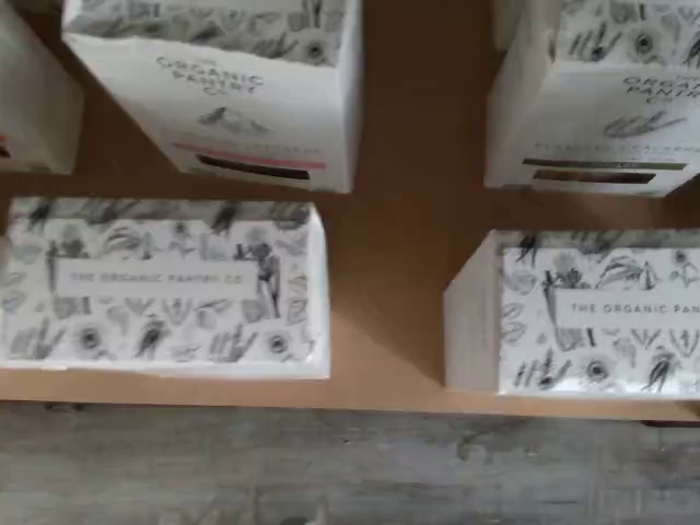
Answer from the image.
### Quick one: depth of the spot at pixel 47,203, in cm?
26.1 centimetres

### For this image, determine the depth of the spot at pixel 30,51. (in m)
0.388 metres

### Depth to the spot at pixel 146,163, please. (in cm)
45.5 centimetres

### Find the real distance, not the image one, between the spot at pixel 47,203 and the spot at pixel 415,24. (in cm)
30.8 centimetres

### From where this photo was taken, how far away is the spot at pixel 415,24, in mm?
475 millimetres

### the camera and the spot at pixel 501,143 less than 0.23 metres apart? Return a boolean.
False

